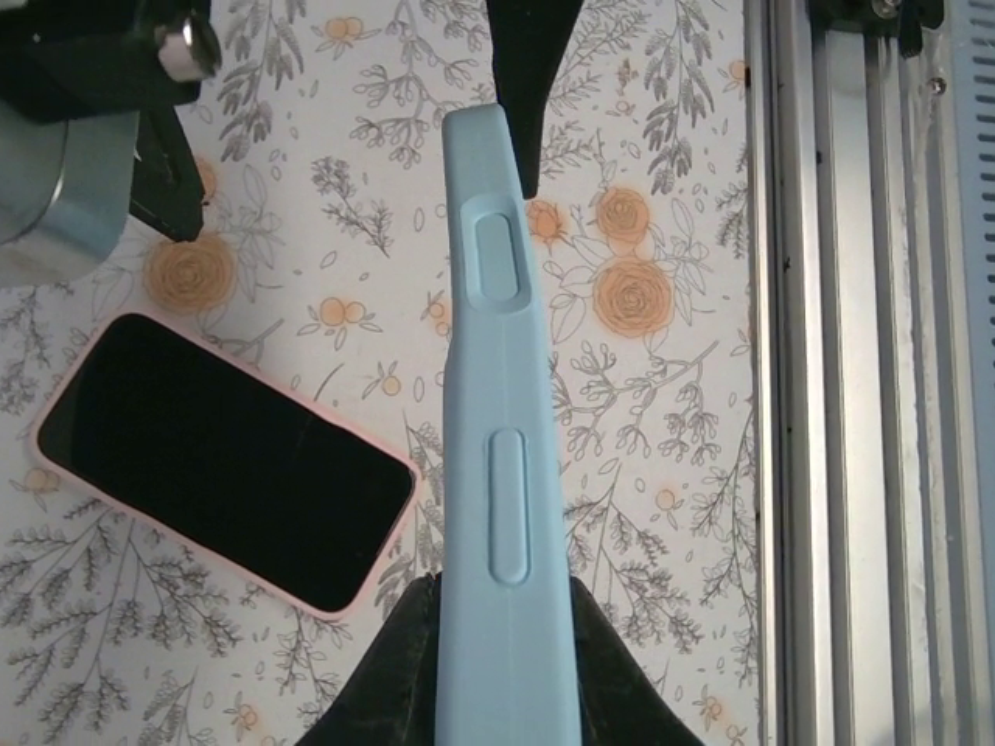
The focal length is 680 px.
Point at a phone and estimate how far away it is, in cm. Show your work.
Location: (187, 442)
Edge pixels: (68, 374), (384, 548)
Size in the image = √((384 − 68)² + (548 − 374)²) = 361 px
True size ≈ 14.8 cm
Distance = focal length × true size ÷ size in the image = 680 × 14.8 ÷ 361 = 27.9 cm
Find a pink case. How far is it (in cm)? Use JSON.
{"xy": [314, 407], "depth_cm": 28.6}
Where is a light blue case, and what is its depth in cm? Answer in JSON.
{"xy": [507, 683], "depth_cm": 6.0}
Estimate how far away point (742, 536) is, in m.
0.314
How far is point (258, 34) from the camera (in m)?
0.314
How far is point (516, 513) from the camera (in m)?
0.069
